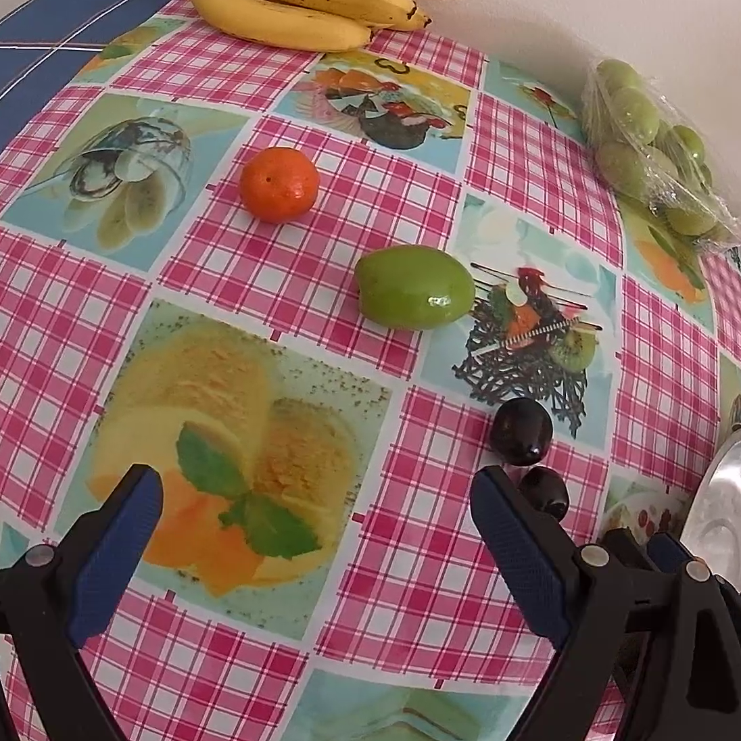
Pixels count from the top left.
Is the green fruit at 411,287 narrow enough for the robot's fingers, which open to 6.9 cm?
Yes.
Which direction, right or left, would a robot push the green fruit at 411,287 to get it to the tangerine at 280,180?
Left.
